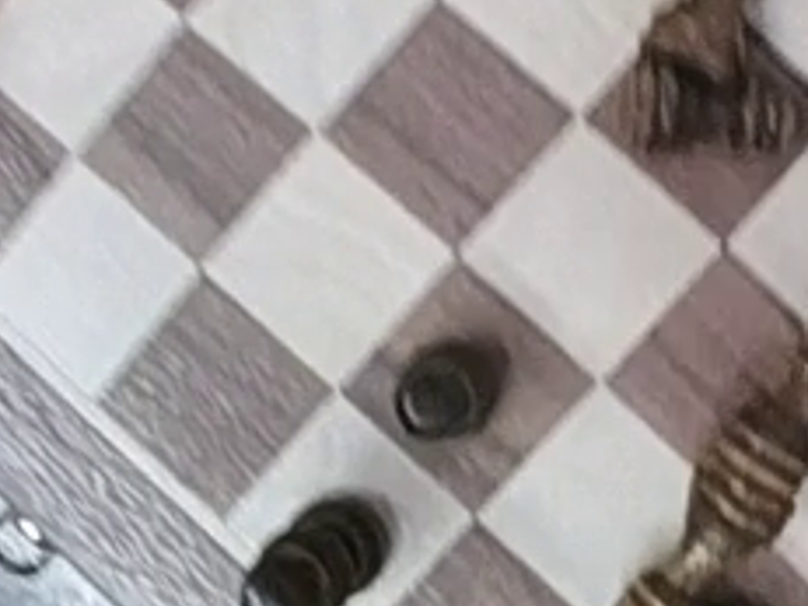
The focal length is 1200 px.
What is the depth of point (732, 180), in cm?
18.1
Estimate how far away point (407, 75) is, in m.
0.186
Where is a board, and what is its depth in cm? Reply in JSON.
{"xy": [162, 197], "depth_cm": 19.5}
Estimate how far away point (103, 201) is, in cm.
19.7
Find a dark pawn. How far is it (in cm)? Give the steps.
Pixel: (302, 579)
Edge pixels: (283, 532), (344, 600)
Apparent size = √((344 − 283)² + (600 − 532)²) = 91 px
Real size ≈ 1.3 cm
Distance = focal length × real size / apparent size = 1200 × 1.3 / 91 = 17.1 cm
